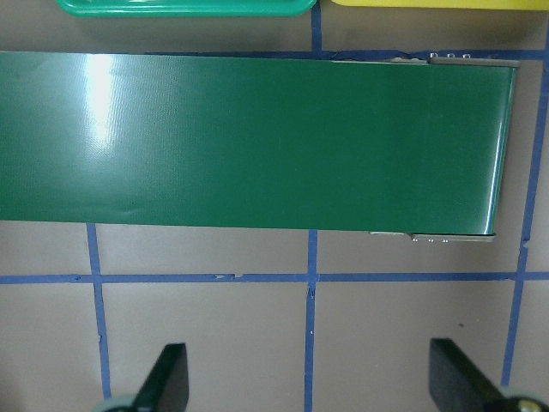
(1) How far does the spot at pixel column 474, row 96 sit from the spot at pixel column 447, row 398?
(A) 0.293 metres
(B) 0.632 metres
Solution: (A) 0.293 metres
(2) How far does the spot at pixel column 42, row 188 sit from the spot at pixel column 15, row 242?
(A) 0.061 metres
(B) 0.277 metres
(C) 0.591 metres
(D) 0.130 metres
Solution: (D) 0.130 metres
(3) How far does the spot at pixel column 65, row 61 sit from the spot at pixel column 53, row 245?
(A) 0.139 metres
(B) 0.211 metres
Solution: (B) 0.211 metres
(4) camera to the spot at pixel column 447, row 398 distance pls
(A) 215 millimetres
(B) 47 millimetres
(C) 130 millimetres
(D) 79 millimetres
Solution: (C) 130 millimetres
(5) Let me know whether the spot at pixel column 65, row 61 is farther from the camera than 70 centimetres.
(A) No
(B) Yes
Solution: (A) No
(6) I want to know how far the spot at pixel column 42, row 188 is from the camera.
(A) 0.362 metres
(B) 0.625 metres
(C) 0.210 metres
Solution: (A) 0.362 metres
